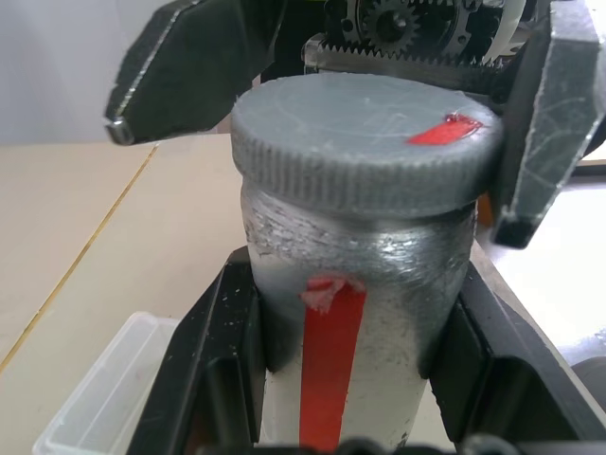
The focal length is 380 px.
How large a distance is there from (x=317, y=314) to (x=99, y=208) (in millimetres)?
438

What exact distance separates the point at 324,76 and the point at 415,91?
19 millimetres

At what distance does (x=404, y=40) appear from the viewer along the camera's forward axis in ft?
0.308

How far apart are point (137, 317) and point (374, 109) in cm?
23.5

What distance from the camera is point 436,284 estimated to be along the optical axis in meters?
0.061

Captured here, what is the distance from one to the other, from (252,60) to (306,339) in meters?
0.068

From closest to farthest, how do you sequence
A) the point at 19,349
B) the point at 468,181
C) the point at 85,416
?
1. the point at 468,181
2. the point at 85,416
3. the point at 19,349

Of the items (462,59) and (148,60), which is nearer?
(148,60)

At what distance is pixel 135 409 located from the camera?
0.224 meters

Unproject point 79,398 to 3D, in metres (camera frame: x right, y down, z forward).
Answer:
(-0.118, 0.090, 0.193)

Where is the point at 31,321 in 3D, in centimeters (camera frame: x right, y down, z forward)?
(-21.2, 7.3, 28.7)

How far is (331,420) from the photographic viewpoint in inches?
3.09

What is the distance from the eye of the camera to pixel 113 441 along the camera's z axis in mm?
202

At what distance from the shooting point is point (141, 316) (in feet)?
0.818

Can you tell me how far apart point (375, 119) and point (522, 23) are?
59 millimetres

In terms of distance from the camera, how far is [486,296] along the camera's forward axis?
0.226 ft

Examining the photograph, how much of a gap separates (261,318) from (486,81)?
0.255 ft

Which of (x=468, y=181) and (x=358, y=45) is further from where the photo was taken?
(x=358, y=45)

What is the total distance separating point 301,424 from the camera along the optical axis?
0.082 meters

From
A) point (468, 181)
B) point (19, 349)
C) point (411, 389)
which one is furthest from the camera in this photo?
point (19, 349)

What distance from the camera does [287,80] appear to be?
0.242 feet

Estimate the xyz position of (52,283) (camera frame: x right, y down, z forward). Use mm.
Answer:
(-219, 48, 322)
